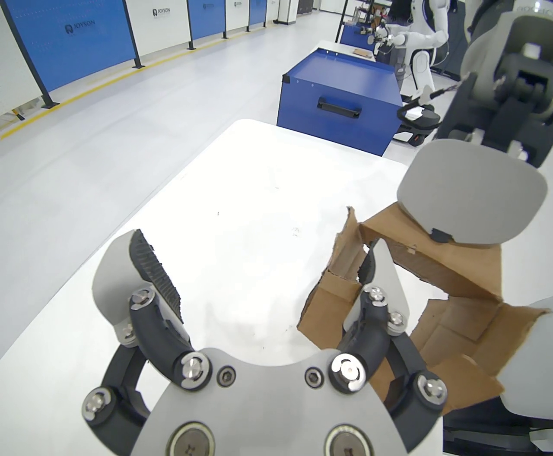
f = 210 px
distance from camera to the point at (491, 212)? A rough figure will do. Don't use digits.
nine centimetres
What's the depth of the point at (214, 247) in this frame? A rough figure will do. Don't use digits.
thirty-nine centimetres
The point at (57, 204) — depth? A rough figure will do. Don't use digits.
one hundred twenty-five centimetres
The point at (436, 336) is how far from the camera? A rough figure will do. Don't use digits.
twelve centimetres
